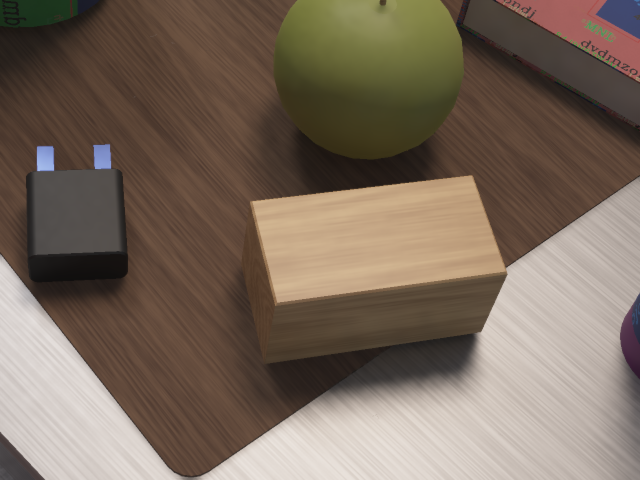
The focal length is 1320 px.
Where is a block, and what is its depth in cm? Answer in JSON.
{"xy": [370, 267], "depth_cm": 46.7}
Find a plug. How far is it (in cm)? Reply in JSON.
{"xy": [76, 220], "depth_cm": 49.3}
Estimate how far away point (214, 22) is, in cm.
58.1
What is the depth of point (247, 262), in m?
0.50
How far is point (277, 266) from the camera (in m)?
0.46
